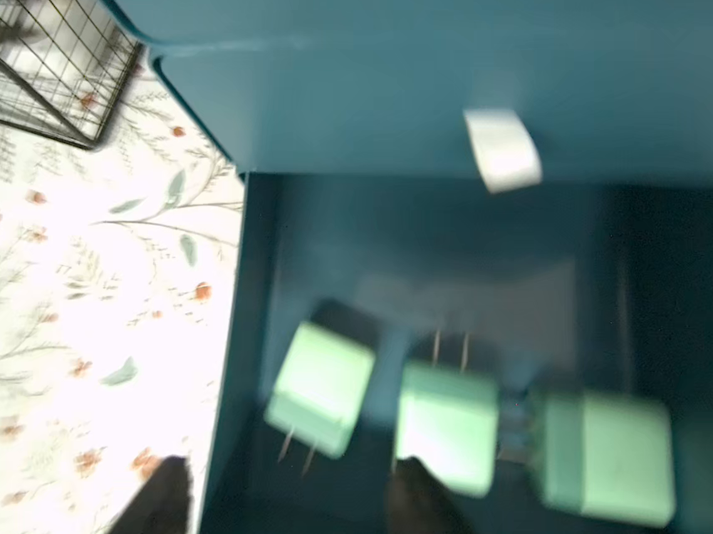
How far does the hand have to reach forward to get level with the bottom drawer @ (578, 275)? I need it in m. Tell me briefly.
About 0.121 metres along the axis.
Gripper needs to go left or right to reach the bottom drawer @ (578, 275)? Tell me briefly.
Should be right.
